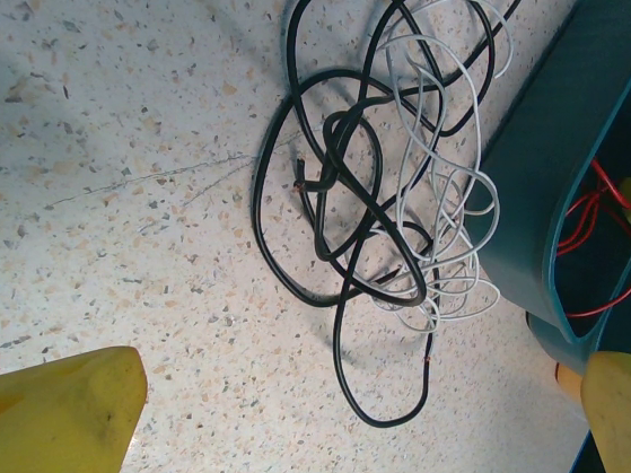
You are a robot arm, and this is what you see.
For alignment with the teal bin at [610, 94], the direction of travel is right.
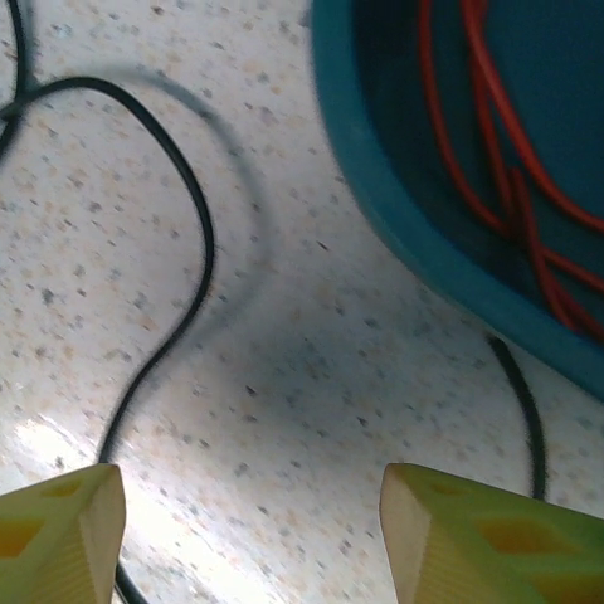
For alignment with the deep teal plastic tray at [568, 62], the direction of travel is right.
